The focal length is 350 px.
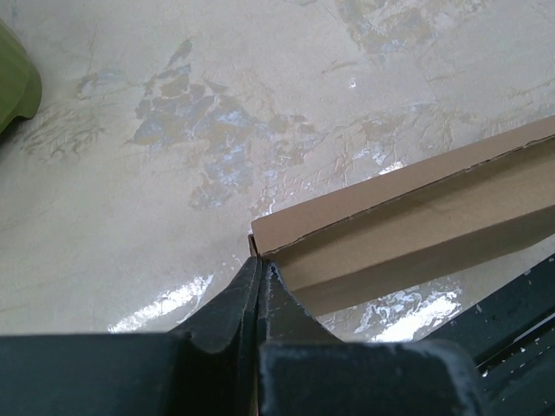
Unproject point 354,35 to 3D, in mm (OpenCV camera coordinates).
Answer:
(73, -164, 334)

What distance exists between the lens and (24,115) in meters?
0.323

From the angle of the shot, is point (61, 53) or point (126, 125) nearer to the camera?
point (126, 125)

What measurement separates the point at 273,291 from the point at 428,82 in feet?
0.943

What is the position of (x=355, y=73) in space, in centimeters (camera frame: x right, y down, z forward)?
(7.2, -12.4, 32.3)

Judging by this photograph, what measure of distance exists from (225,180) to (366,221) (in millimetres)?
177

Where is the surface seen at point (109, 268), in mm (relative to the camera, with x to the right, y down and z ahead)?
(-138, 50, 290)

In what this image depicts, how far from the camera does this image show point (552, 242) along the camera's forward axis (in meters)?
0.274

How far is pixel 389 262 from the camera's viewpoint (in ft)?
0.499

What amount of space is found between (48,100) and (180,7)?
157mm

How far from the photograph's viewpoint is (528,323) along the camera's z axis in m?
0.260

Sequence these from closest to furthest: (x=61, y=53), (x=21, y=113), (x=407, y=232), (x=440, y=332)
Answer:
1. (x=407, y=232)
2. (x=440, y=332)
3. (x=21, y=113)
4. (x=61, y=53)

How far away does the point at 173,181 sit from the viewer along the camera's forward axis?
30.6cm

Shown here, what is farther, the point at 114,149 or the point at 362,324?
the point at 114,149

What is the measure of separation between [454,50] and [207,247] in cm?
28.7

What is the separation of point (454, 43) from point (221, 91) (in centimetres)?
22.1

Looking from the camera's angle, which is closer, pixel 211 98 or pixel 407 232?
pixel 407 232

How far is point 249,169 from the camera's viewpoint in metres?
0.305

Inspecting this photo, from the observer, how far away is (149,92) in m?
0.331

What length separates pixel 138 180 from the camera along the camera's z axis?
30.9cm

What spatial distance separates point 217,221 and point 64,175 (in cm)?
14.7

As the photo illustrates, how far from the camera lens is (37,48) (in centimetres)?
35.3

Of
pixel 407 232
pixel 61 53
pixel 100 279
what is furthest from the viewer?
pixel 61 53
